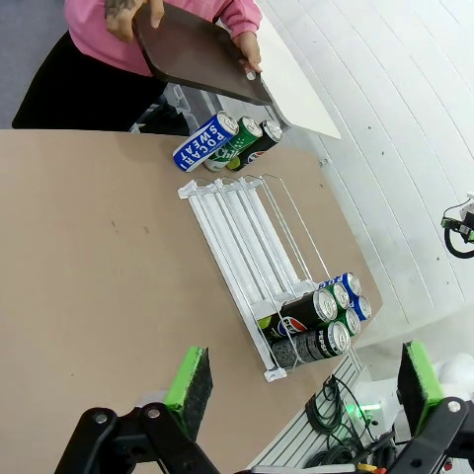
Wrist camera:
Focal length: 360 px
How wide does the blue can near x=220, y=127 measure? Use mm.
51

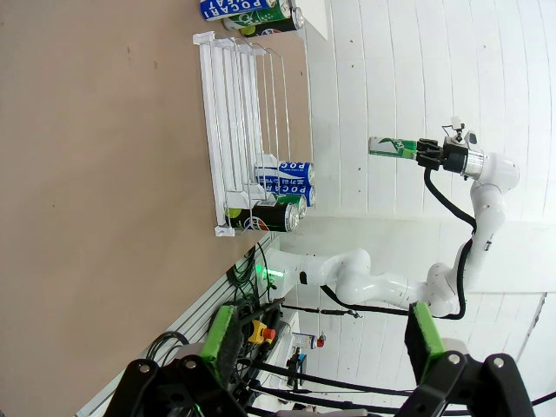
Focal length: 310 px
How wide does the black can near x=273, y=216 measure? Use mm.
51

